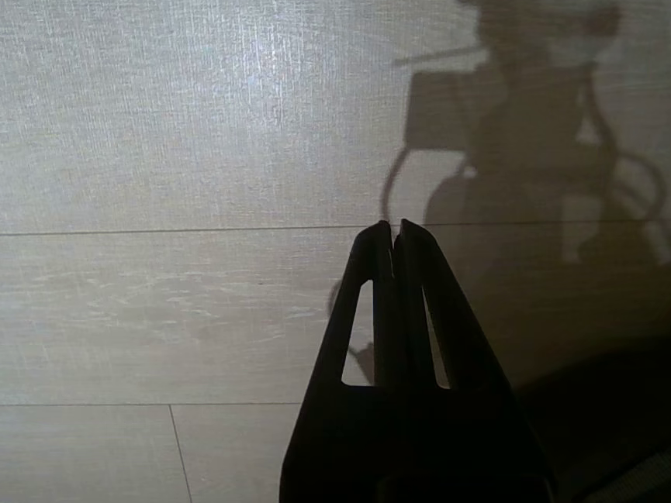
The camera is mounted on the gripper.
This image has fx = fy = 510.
Say the depth of pixel (299, 239). Reply in plain English. Along the camera's viewing axis, pixel (299, 239) is 0.454 m out.
Say the depth of pixel (12, 27). Reply in plain English. Along the camera's viewing axis, pixel (12, 27) is 0.397 m out.
Say the depth of pixel (230, 84). Reply in plain English. Along the camera's viewing axis, pixel (230, 84) is 0.404 m out.
Say the depth of pixel (39, 77). Reply in plain English. Along the camera's viewing axis, pixel (39, 77) is 0.410 m out.
Say the depth of pixel (3, 418). Reply in plain English. Along the camera's viewing axis, pixel (3, 418) is 0.563 m out.
Say the depth of pixel (305, 359). Reply in plain English. Along the camera's viewing axis, pixel (305, 359) is 0.503 m out.
